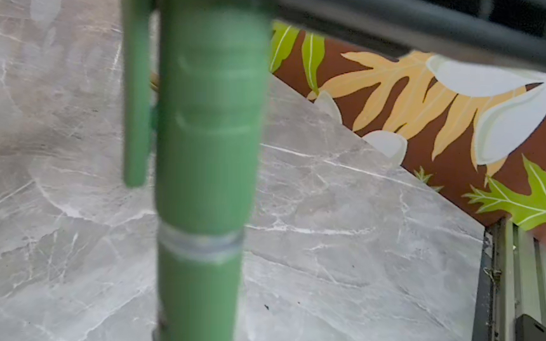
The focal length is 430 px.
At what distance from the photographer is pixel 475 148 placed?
0.70 m

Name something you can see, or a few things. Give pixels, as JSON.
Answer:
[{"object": "green pen cap", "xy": [210, 106]}]

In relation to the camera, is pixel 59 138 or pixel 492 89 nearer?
pixel 59 138

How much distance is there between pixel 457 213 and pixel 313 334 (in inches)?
14.24

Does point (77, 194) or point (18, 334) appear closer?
point (18, 334)

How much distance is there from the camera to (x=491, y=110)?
670 mm

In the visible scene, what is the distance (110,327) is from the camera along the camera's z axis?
287 millimetres

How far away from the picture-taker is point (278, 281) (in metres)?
0.40

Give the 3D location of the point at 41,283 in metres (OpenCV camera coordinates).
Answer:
(-0.163, 0.074, 0.279)

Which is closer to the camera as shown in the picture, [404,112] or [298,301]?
[298,301]

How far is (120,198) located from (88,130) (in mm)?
88

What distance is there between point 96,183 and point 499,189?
586 mm

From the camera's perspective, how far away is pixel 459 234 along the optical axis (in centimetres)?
62.2

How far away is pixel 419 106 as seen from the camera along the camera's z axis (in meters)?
0.70

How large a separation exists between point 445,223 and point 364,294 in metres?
0.23

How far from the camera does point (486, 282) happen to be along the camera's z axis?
57.3 cm

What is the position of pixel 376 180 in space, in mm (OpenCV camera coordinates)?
(130, 10, 623)

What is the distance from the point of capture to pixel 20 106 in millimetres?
381
